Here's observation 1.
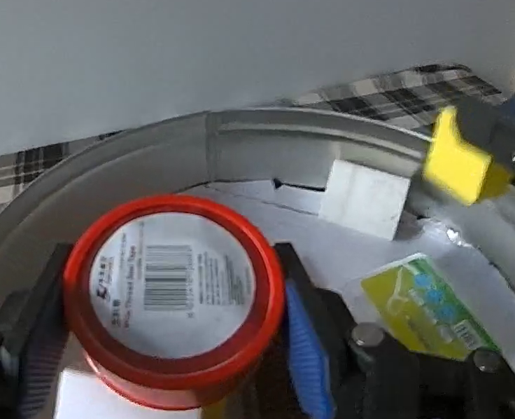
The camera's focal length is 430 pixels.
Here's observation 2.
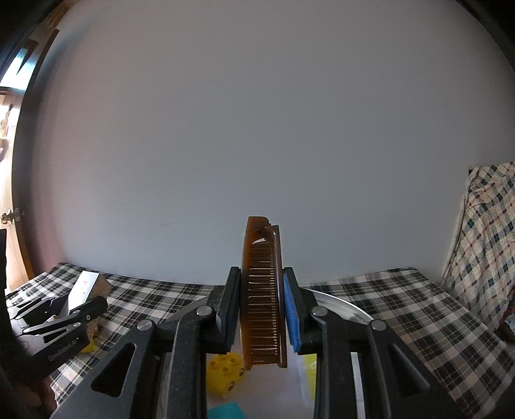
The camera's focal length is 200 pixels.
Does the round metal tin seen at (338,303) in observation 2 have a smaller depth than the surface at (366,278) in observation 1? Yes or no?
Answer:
no
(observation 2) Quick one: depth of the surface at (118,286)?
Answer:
14.8 in
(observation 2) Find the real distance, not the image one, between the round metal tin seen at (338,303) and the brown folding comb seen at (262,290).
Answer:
7.6 in
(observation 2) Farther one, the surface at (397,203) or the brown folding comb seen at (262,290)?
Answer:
the surface at (397,203)
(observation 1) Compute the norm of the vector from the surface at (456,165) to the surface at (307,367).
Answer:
4.0 in
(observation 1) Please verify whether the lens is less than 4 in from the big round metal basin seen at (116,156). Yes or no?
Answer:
no
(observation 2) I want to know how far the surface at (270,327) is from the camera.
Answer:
3.6 in
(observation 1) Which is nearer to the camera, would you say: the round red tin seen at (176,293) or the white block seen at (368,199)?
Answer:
the round red tin
